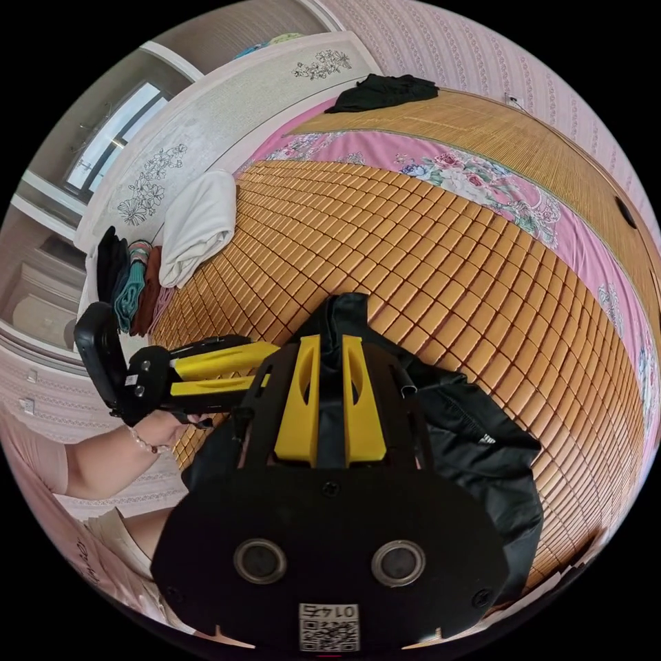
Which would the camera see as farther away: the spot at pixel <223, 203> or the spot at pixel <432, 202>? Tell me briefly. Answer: The spot at pixel <223, 203>, it's more distant.
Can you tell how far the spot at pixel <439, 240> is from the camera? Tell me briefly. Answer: Looks like 238mm.
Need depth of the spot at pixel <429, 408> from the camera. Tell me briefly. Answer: 187mm, roughly.
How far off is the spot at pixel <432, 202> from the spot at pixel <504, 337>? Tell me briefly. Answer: Just about 244mm.
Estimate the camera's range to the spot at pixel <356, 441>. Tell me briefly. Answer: The camera is 62mm from the spot at pixel <356, 441>.
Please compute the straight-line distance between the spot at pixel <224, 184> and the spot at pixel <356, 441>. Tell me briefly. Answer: It's about 632mm.
